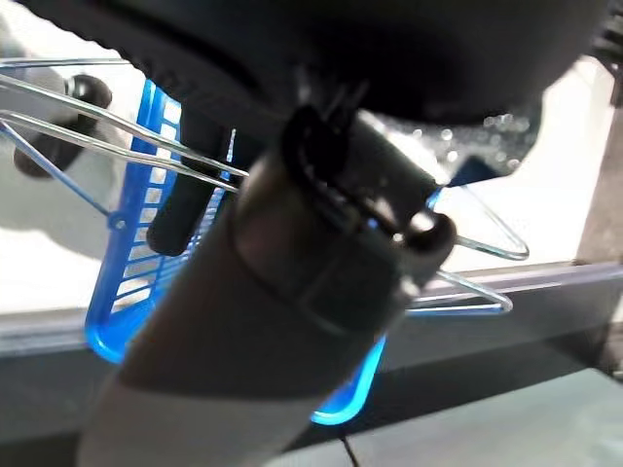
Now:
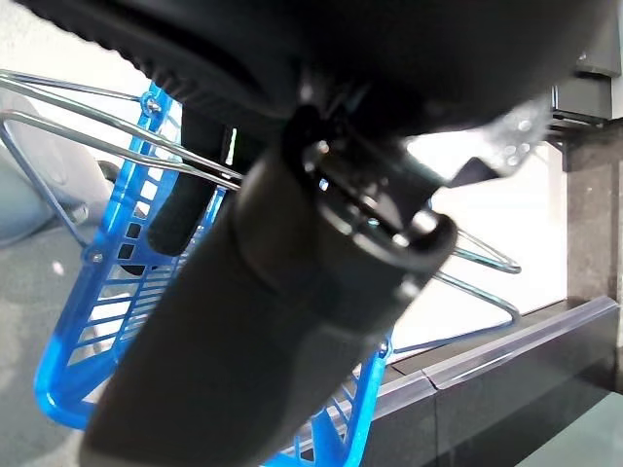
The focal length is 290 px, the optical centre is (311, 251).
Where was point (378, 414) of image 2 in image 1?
hidden
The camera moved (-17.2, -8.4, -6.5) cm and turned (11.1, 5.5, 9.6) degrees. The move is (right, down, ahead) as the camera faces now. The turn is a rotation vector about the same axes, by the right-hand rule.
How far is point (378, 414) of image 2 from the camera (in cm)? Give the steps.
Same point in image 1: hidden, so can't triangulate
Estimated depth: about 48.1 cm
